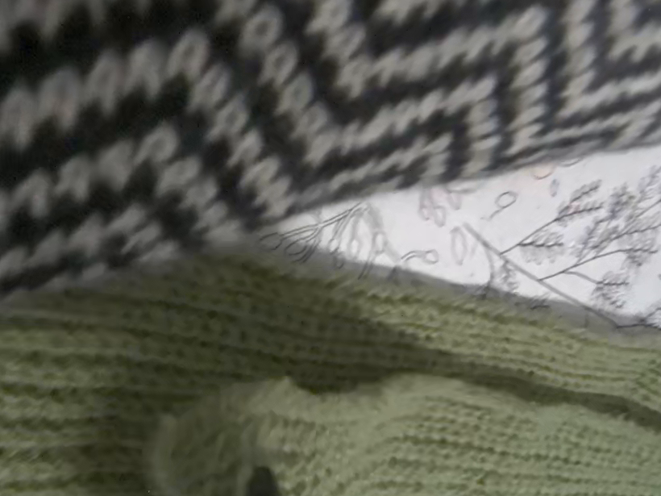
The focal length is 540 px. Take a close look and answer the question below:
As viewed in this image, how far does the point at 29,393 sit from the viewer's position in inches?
4.32

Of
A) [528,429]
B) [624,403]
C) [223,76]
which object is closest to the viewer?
[223,76]

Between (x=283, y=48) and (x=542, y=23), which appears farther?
(x=542, y=23)

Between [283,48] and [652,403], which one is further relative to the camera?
[652,403]

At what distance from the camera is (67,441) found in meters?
0.12

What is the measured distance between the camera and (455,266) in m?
0.16

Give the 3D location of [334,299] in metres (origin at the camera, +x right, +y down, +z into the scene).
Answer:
(0.000, 0.011, 0.140)

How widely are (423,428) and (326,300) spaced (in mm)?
52

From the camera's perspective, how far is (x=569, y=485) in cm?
21.8

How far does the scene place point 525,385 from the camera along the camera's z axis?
7.44 inches

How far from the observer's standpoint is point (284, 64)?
2.13 inches

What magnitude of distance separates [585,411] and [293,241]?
4.99 inches

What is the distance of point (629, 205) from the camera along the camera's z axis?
0.599ft

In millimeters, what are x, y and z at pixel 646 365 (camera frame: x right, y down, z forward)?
(106, 36, 218)

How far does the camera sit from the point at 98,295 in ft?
0.36

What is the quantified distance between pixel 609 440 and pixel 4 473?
19.6 centimetres

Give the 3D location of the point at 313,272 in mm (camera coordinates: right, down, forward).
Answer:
(-5, 5, 137)

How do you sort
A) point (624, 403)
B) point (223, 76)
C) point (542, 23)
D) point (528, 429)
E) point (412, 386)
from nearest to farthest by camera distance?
1. point (223, 76)
2. point (542, 23)
3. point (412, 386)
4. point (528, 429)
5. point (624, 403)

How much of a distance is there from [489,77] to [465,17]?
0.037 feet

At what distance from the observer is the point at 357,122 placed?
0.07 meters

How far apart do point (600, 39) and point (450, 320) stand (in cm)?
9.2

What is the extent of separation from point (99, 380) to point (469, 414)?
109 mm
